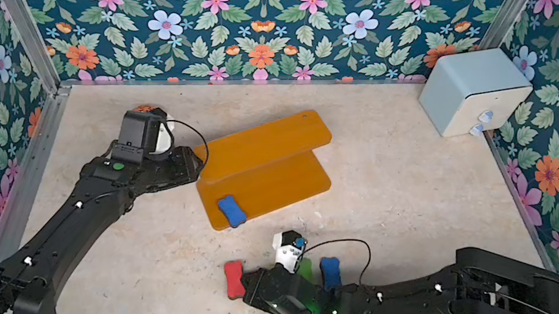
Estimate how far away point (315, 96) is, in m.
1.212
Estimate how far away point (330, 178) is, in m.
1.036
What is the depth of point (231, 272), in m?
0.869
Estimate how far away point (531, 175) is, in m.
1.013
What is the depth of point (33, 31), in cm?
111.5
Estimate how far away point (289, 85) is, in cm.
124.4
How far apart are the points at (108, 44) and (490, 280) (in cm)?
100.3
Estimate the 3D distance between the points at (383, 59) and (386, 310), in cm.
80.1
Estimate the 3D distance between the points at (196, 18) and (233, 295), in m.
0.664
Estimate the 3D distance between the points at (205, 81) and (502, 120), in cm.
78.0
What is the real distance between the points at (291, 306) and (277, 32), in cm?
71.4
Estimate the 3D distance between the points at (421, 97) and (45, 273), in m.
1.026
